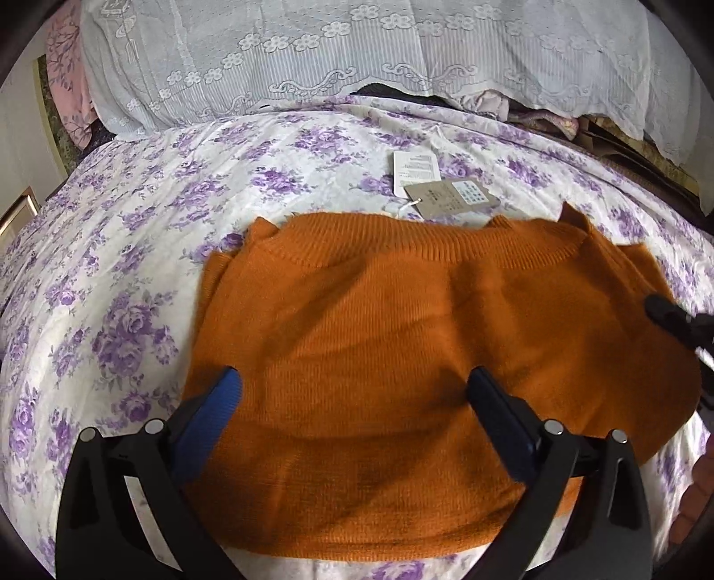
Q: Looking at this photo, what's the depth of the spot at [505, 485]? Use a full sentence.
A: The spot at [505, 485] is at a depth of 8 cm.
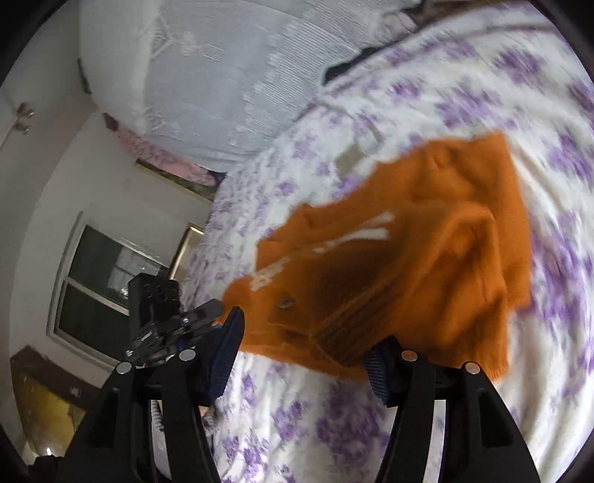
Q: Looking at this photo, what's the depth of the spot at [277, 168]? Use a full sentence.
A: The spot at [277, 168] is at a depth of 48 cm.
